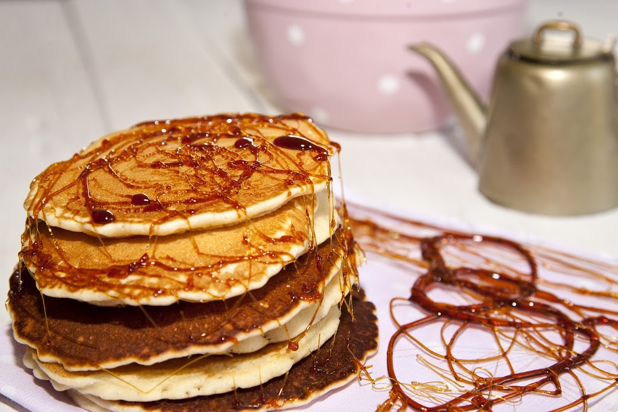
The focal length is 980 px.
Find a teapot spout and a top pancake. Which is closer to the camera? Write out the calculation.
Teapot spout: at (458, 95), depth ≈ 52.5 cm
Top pancake: at (182, 175), depth ≈ 35.2 cm
Depths: 35.2 < 52.5
Answer: top pancake
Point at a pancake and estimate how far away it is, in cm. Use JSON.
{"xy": [177, 320], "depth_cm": 33.3}
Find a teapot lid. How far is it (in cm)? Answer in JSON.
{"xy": [557, 45], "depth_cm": 48.3}
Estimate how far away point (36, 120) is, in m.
0.618
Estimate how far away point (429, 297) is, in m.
0.414
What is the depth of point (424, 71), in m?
0.548
